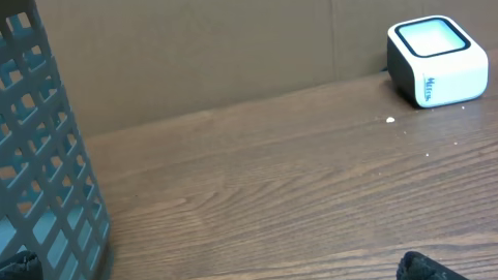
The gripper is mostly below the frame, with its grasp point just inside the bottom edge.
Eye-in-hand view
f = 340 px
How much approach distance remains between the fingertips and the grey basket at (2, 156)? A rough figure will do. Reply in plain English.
97 mm ahead.
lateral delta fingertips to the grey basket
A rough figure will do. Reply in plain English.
120 mm to the left, more or less.
